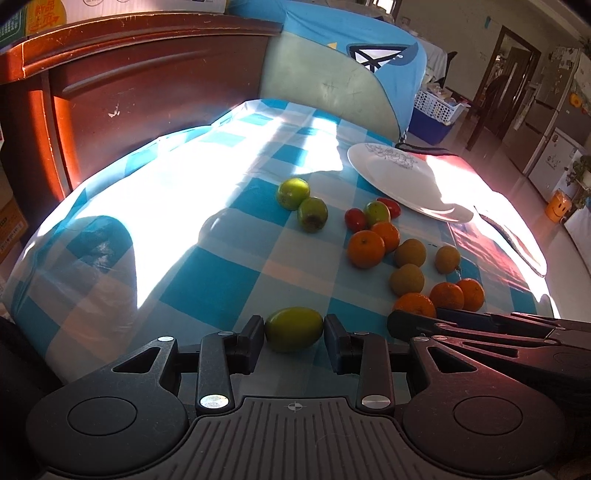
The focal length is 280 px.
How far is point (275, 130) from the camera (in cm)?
41.4
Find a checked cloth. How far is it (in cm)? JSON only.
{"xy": [207, 273], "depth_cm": 19.9}
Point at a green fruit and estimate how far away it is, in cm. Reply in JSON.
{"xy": [294, 327], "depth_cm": 14.6}
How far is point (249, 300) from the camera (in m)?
0.192
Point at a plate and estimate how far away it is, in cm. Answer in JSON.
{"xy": [406, 181], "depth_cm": 37.5}
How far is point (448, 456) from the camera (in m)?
0.038
